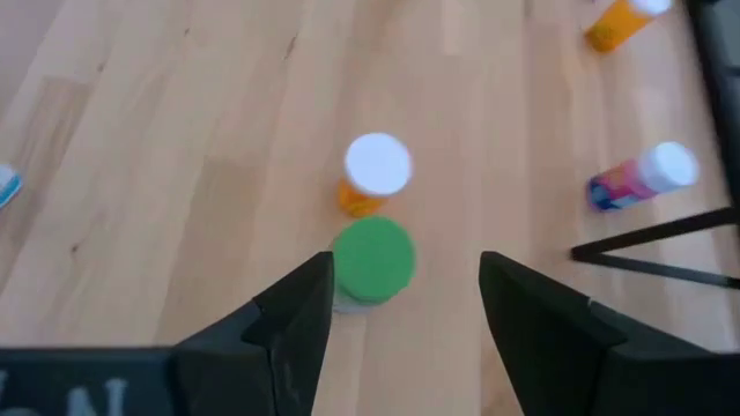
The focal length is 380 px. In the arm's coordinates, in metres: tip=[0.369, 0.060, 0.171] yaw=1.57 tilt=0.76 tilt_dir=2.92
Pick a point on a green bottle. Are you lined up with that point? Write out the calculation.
Green bottle: at (372, 262)
Spot straight below the gripper: (354, 303)
Gap right in the picture ≈ 0.008 m
Gap up in the picture ≈ 0.020 m
Picture right, in the arm's axes = (cos(yaw), sin(yaw)) = (cos(1.57), sin(1.57)) = (0.001, 1.000)
Picture up, in the arm's axes = (-sin(yaw), cos(yaw)) = (-1.000, 0.001)
Move = gap right · picture right + gap up · picture up = 0.008 · (0.001, 1.000) + 0.020 · (-1.000, 0.001) = (-0.020, 0.008) m
Goal = tip + move = (0.369, 0.060) + (-0.020, 0.008) = (0.349, 0.068) m
Distance to move = √((-0.020)² + 0.008²) = 0.022 m
Lined up (within 0.02 m)? 0.022 ≥ 0.02, so no
